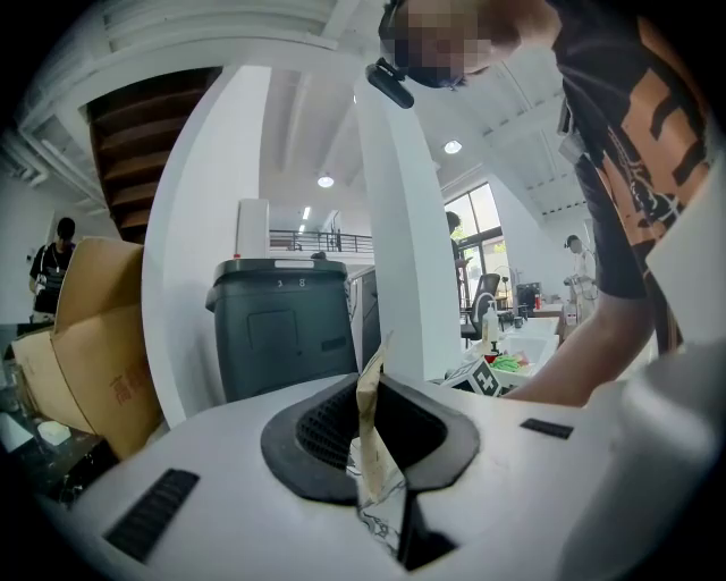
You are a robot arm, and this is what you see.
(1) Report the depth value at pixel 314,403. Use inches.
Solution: 2.4 in
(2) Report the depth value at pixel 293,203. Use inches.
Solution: 180.9 in
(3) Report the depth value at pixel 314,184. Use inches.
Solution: 170.6 in
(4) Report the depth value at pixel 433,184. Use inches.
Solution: 22.3 in
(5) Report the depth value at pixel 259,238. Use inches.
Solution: 51.0 in
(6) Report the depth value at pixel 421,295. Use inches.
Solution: 19.5 in
